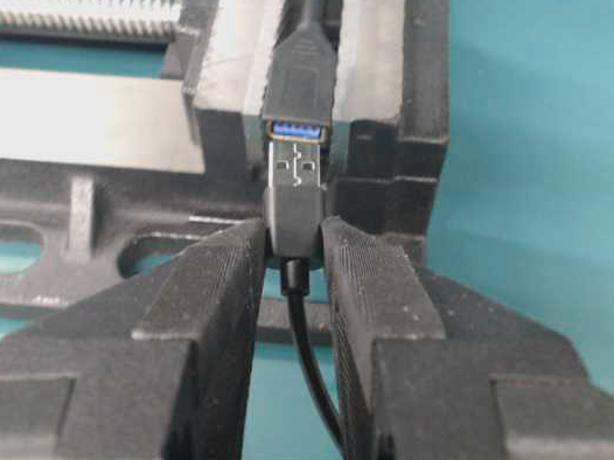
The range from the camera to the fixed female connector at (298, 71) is 19 centimetres.
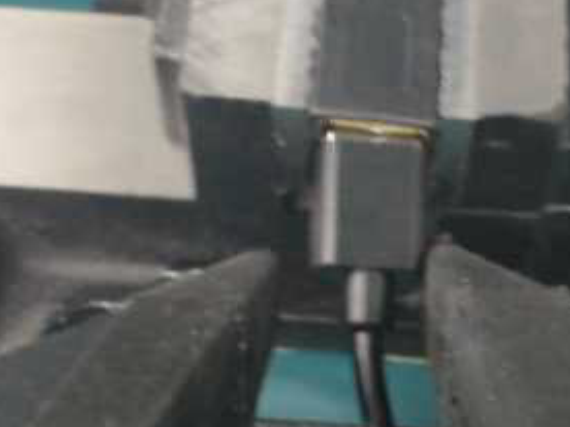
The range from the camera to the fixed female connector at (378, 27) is 17 centimetres.
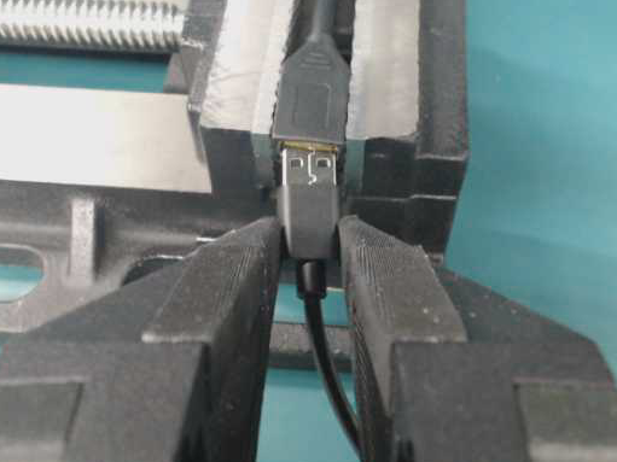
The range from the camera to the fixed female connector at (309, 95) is 18 centimetres.
